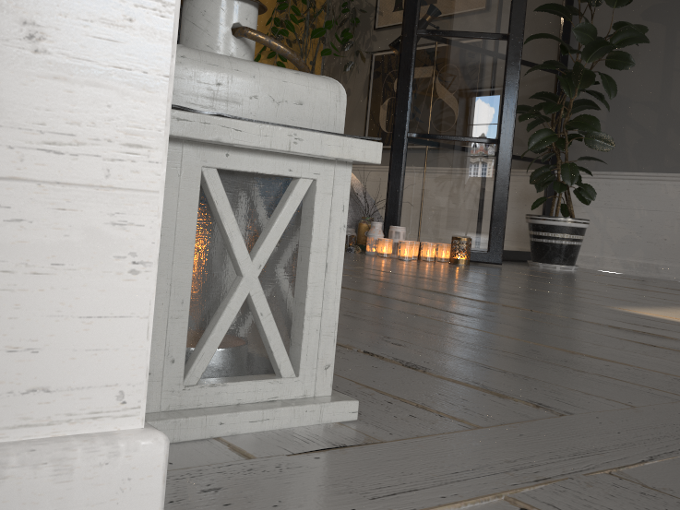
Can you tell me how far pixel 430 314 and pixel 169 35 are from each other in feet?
5.03

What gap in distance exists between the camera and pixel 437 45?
170 inches

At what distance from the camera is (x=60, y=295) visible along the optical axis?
533mm

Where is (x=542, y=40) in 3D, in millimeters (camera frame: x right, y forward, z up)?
(1254, 5020, 1334)

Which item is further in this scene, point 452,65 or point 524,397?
point 452,65

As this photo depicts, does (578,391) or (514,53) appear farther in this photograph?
(514,53)

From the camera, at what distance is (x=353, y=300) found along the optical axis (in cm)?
217

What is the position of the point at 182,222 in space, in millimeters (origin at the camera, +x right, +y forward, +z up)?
(-156, 805, 32)

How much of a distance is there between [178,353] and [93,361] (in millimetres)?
268

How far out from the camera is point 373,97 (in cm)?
666

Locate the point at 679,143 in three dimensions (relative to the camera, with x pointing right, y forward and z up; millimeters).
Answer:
(1907, 4566, 628)

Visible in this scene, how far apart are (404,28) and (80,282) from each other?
158 inches

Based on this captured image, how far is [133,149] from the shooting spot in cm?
55

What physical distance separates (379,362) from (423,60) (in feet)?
10.7

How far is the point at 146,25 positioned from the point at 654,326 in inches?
77.4

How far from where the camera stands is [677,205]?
180 inches

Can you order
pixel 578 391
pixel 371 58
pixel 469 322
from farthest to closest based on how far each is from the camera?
pixel 371 58 > pixel 469 322 > pixel 578 391

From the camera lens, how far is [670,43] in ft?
15.2

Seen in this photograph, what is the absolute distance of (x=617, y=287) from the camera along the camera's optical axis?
3.60 meters

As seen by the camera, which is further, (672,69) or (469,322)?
(672,69)

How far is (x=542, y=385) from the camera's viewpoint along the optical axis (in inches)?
49.1

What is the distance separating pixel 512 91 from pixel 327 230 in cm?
357

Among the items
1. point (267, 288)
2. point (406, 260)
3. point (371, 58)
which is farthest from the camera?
point (371, 58)
